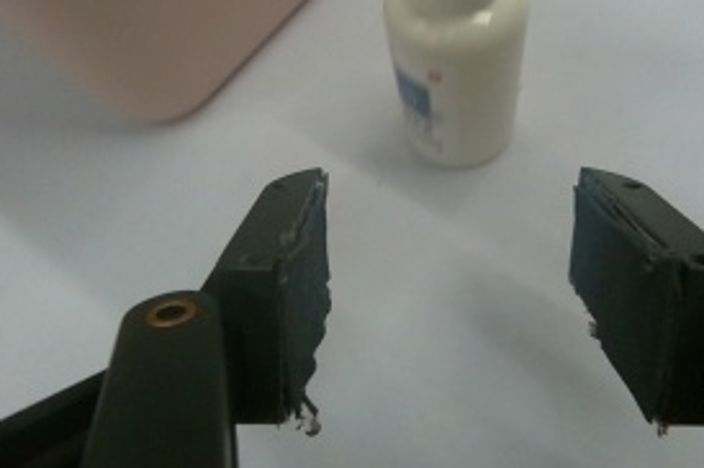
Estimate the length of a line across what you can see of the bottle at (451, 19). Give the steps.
Real span ~ 2.9 cm
Edge pixels: (384, 19), (528, 19)
Span in pixels = 528 - 384 = 144 px
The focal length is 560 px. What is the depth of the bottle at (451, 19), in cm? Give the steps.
Distance = focal length * real span / span in pixels = 560 * 2.9 / 144 = 11.3 cm
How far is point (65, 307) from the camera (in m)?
0.151
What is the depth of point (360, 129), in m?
0.165
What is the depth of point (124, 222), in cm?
16.0
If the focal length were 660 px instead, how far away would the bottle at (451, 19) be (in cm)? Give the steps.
Distance = focal length * real span / span in pixels = 660 * 2.9 / 144 = 13.3 cm
